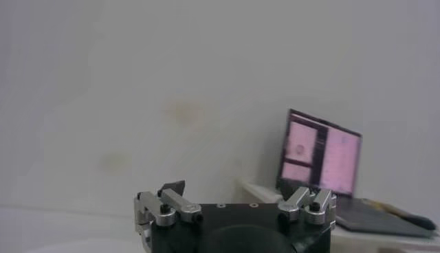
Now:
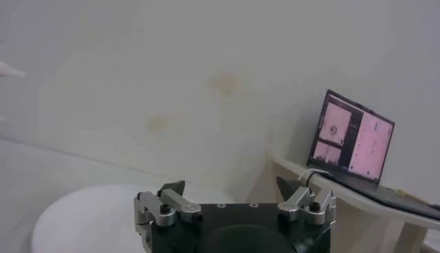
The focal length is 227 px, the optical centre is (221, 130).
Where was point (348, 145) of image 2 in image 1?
[317, 162]
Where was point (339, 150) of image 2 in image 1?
[308, 169]
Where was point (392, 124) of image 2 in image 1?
[359, 136]
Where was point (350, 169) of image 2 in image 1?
[321, 186]
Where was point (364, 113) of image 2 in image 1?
[330, 129]
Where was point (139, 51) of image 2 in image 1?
[85, 86]
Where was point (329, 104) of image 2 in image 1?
[293, 123]
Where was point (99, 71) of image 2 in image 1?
[40, 111]
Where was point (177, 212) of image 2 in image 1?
on the gripper
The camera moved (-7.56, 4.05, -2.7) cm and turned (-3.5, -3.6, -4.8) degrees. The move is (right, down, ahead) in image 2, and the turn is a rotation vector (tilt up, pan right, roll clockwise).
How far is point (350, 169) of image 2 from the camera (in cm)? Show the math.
Match in image 1: (321, 186)
Lens distortion: small
Without the rotation = (321, 186) rotated by (3.5, 3.6, 4.8) degrees = (332, 182)
Shift in x = 332 - 350 = -18 px
Pixels from centre = 332 - 221 = 111 px
Depth = (focal length * move right - pixels from centre * move ahead) / shift = (227 * (-7.56) - 111 * (-2.7)) / (-18) = (-1716.12 - (-299.7)) / (-18) = -1416.42 / (-18) = 78.7 cm
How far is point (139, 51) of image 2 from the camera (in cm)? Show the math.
Match in image 1: (85, 86)
Lens distortion: small
Without the rotation = (85, 86) rotated by (3.5, 3.6, 4.8) degrees = (106, 63)
Shift in x = 106 - 139 = -33 px
Pixels from centre = 106 - 221 = -115 px
Depth = (focal length * move right - pixels from centre * move ahead) / shift = (227 * (-7.56) - (-115) * (-2.7)) / (-33) = (-1716.12 - 310.5) / (-33) = -2026.62 / (-33) = 61.4 cm
